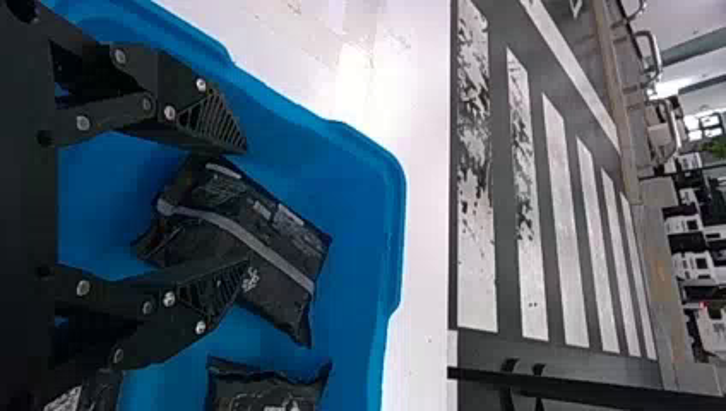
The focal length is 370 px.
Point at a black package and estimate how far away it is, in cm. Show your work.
Position in the image: (223, 218)
Opposite edges: (159, 195), (315, 280)
Apparent size = sqrt((315 - 159)**2 + (280 - 195)**2) = 178 px
True size ~ 11.6 cm
Distance from the camera = focal length * true size / apparent size = 370 * 11.6 / 178 = 24.1 cm
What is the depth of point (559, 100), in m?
3.869
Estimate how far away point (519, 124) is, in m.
2.915
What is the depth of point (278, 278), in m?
0.248
